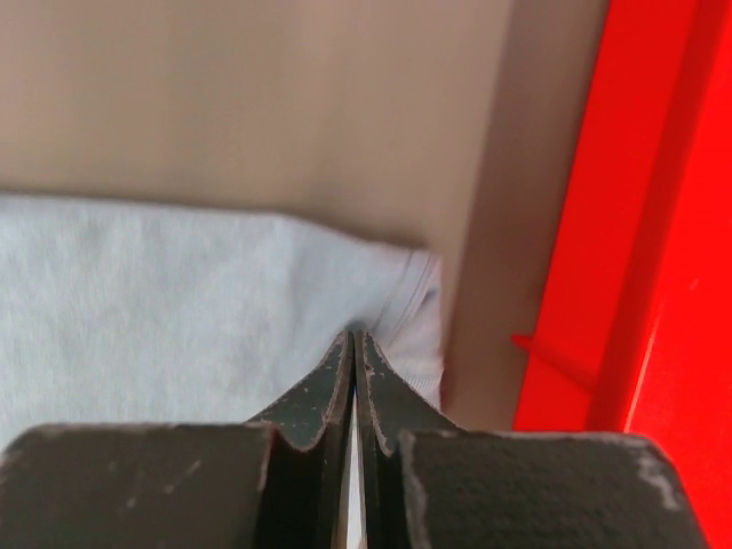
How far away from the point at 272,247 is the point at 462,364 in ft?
0.280

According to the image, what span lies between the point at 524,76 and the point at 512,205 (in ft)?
0.151

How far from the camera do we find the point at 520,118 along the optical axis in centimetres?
16.2

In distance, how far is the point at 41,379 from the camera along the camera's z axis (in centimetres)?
15.1

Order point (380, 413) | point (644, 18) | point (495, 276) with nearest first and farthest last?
point (380, 413), point (644, 18), point (495, 276)

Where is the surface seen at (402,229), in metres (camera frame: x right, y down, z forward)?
(0.013, -0.018, 0.163)

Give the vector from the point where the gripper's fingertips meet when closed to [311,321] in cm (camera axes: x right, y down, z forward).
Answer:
(-1.5, -0.5, 0.5)

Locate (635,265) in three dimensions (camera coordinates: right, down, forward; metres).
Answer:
(0.069, -0.003, 0.113)

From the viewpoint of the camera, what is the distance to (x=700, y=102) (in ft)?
0.318

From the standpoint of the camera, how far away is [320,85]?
0.150 metres

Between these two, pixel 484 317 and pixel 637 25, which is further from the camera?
pixel 484 317

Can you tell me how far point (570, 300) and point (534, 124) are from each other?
0.066 meters

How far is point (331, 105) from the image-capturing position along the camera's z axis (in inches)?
5.97

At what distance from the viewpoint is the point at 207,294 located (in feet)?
0.506

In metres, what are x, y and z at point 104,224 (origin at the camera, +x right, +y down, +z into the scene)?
(-0.086, -0.018, 0.146)

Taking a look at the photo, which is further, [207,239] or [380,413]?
[207,239]

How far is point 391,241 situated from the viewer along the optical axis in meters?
0.163

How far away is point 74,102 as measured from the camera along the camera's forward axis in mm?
140

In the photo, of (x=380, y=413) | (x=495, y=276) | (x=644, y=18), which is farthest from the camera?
(x=495, y=276)

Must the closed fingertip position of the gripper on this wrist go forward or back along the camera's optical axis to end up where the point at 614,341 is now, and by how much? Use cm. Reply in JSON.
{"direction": "back", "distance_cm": 3.1}

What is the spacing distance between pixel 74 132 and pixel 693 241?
176mm

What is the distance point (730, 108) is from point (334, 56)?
0.362ft

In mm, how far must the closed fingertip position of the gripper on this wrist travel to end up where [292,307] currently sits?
26

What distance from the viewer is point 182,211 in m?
0.149

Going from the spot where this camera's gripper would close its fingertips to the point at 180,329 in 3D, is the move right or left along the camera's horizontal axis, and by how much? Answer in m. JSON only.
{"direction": "left", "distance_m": 0.061}

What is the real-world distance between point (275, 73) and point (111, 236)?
76 millimetres
